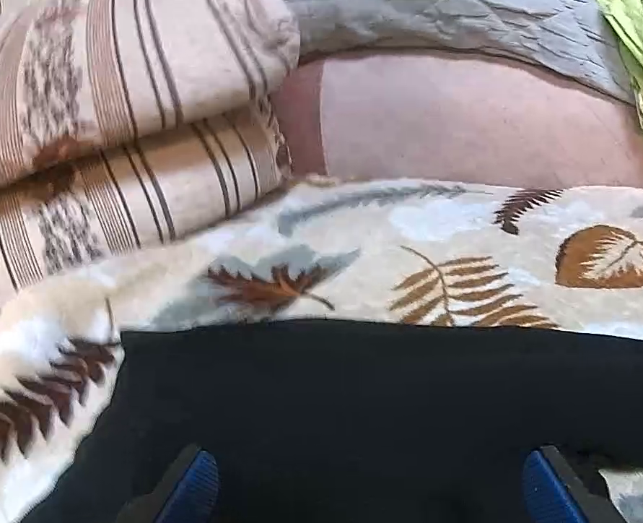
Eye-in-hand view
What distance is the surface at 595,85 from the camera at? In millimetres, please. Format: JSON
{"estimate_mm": 468}
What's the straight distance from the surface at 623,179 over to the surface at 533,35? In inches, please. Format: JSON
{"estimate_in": 8.9}
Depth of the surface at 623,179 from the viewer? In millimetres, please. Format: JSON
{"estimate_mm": 491}
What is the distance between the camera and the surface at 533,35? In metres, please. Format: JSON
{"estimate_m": 0.473}
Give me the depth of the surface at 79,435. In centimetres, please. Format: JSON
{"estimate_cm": 23.0}
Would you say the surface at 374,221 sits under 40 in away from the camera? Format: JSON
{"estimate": true}
